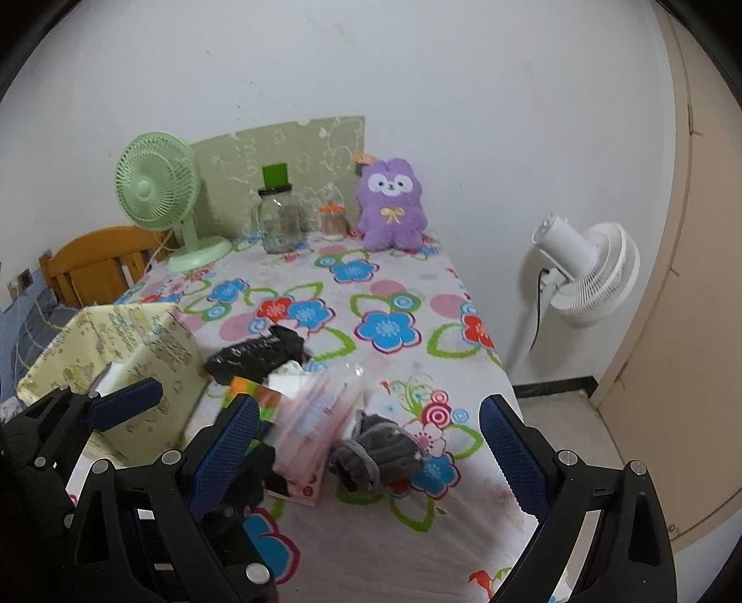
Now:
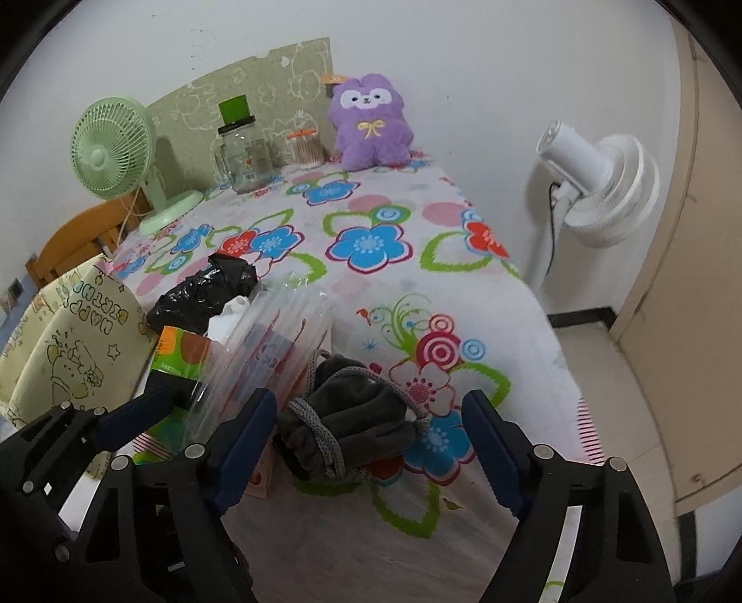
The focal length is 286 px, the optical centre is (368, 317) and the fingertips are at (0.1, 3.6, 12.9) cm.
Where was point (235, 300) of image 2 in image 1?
[290, 364]
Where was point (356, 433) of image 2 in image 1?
[388, 462]
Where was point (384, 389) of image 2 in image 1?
[404, 437]
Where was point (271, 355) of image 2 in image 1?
[324, 405]
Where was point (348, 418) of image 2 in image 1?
[383, 453]
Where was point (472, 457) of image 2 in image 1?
[456, 482]
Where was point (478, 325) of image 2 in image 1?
[465, 399]
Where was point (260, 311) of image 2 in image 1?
[318, 378]
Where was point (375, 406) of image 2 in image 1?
[400, 446]
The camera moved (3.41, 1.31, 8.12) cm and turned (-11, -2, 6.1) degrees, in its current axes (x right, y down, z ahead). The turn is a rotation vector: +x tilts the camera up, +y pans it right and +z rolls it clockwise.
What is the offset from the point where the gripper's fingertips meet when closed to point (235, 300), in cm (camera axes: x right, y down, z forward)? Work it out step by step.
In image 1: (290, 364)
Lens distortion: too large to triangulate
Depth by eye ≈ 19.1 cm
Right of the camera ≈ -9.6 cm
Down from the camera ≈ -1.2 cm
From the fingertips = (right, down, depth) - fingertips = (-9.6, -1.2, 19.1) - (0.1, 3.6, 12.9) = (-9.7, -4.8, 6.2) cm
Between the fingers? no
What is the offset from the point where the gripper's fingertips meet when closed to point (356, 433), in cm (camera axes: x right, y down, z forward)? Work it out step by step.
In image 1: (388, 462)
Lens distortion: too large to triangulate
Depth by eye ≈ 11.5 cm
Right of the camera ≈ -0.5 cm
Down from the camera ≈ 4.9 cm
From the fingertips = (right, down, depth) - fingertips = (-0.5, 4.9, 11.5) - (0.1, 3.6, 12.9) = (-0.6, 1.3, -1.4) cm
Between the fingers? yes
